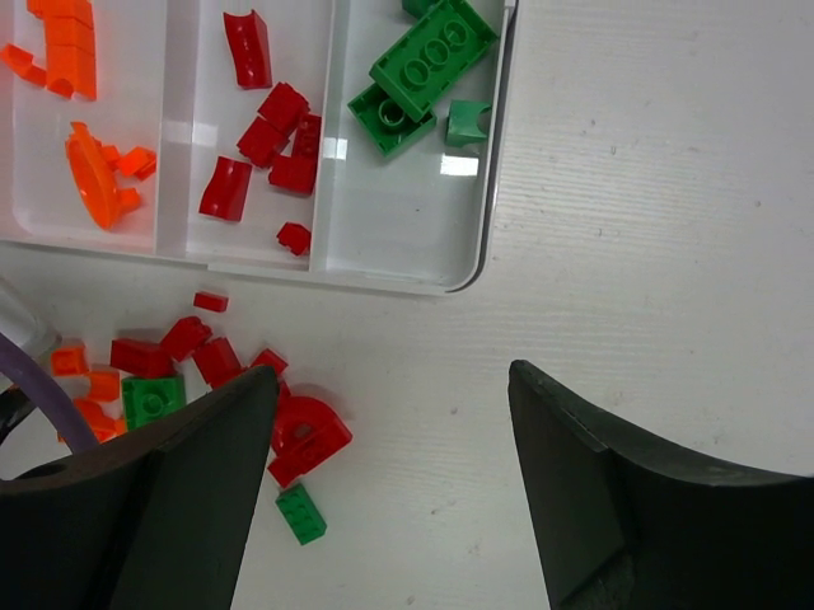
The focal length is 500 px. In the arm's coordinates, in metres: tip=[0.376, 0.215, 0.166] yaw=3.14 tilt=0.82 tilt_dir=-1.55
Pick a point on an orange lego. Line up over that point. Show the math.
Orange lego: at (69, 361)
Going straight down, the gripper lands at: (408, 329)
Error right in the picture ≈ -0.197 m
Error up in the picture ≈ -0.016 m
Picture right, in the arm's axes = (cos(yaw), sin(yaw)) = (cos(3.14), sin(3.14)) = (-1.000, 0.002)
Picture up, in the arm's axes = (-sin(yaw), cos(yaw)) = (-0.002, -1.000)
Move = error right × picture right + error up × picture up = -0.197 × (-1.000, 0.002) + (-0.016) × (-0.002, -1.000) = (0.197, 0.016) m
Goal = tip + move = (0.376, 0.215) + (0.197, 0.016) = (0.573, 0.231) m
Distance to move = √(0.197² + 0.016²) = 0.198 m
Lined up to begin with (within 0.02 m)? 0.198 ≥ 0.02, so no
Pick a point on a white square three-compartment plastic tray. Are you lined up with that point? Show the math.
White square three-compartment plastic tray: at (402, 223)
Going straight down, the gripper lands at: (408, 329)
Error right in the picture ≈ -0.002 m
Error up in the picture ≈ 0.059 m
Picture right, in the arm's axes = (cos(yaw), sin(yaw)) = (cos(3.14), sin(3.14)) = (-1.000, 0.002)
Picture up, in the arm's axes = (-sin(yaw), cos(yaw)) = (-0.002, -1.000)
Move = error right × picture right + error up × picture up = -0.002 × (-1.000, 0.002) + 0.059 × (-0.002, -1.000) = (0.002, -0.059) m
Goal = tip + move = (0.376, 0.215) + (0.002, -0.059) = (0.378, 0.156) m
Distance to move = √(0.002² + (-0.059)²) = 0.059 m
Lined up (within 0.02 m)? 0.059 ≥ 0.02, so no
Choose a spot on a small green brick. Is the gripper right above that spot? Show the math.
Small green brick: at (295, 502)
Going straight down, the gripper lands at: (408, 329)
Error right in the picture ≈ -0.068 m
Error up in the picture ≈ -0.100 m
Picture right, in the arm's axes = (cos(yaw), sin(yaw)) = (cos(3.14), sin(3.14)) = (-1.000, 0.002)
Picture up, in the arm's axes = (-sin(yaw), cos(yaw)) = (-0.002, -1.000)
Move = error right × picture right + error up × picture up = -0.068 × (-1.000, 0.002) + (-0.100) × (-0.002, -1.000) = (0.068, 0.100) m
Goal = tip + move = (0.376, 0.215) + (0.068, 0.100) = (0.444, 0.315) m
Distance to move = √(0.068² + 0.100²) = 0.121 m
Lined up (within 0.02 m)? 0.121 ≥ 0.02, so no
